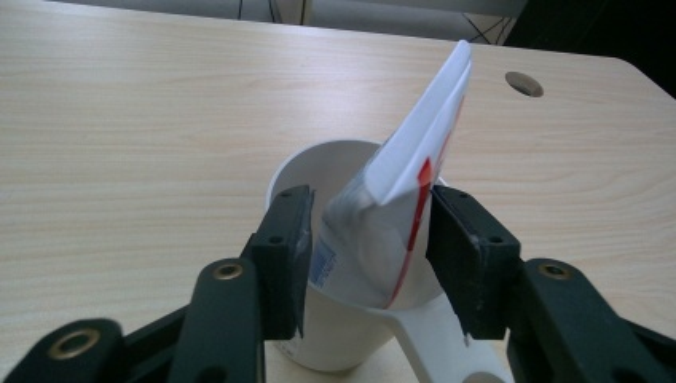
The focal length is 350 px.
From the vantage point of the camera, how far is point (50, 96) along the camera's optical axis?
25.3 centimetres

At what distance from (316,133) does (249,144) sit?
0.185 feet

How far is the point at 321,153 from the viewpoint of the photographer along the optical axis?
0.15 meters

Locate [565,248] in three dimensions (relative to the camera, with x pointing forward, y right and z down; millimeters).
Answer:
(266, 176, 44)

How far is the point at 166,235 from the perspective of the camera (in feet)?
0.67

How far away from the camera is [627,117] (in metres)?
0.42

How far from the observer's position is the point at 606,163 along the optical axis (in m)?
0.35

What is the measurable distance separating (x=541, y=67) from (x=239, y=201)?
0.44 metres

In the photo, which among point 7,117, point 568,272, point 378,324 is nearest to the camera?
point 568,272

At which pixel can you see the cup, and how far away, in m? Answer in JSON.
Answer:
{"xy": [319, 171], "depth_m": 0.151}

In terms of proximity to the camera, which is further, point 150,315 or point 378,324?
point 150,315

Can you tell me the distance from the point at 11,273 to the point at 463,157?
317mm

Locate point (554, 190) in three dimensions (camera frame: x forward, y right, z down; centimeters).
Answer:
(30.5, 19.1, -0.1)

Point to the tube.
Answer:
(415, 150)

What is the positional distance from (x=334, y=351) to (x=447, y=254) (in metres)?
0.08

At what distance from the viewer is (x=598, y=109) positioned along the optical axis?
1.367 ft

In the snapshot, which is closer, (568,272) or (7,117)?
(568,272)

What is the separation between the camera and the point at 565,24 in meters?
1.21

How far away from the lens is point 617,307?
0.24 meters
